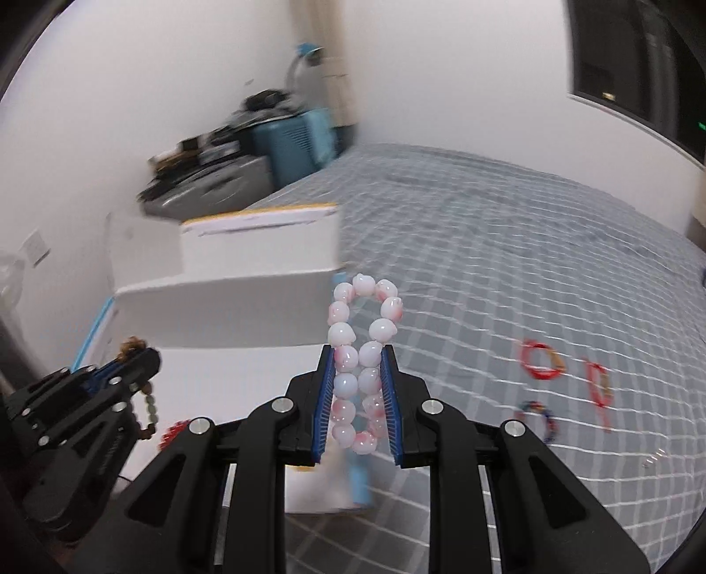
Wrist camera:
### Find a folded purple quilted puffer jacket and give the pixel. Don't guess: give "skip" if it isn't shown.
skip

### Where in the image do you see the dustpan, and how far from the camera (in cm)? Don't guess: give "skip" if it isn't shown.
skip

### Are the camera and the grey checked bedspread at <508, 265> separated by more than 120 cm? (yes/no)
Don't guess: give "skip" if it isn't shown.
No

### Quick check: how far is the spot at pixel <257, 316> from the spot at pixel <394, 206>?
From the spot at pixel <257, 316> to the spot at pixel <394, 206> it is 54.3 cm.

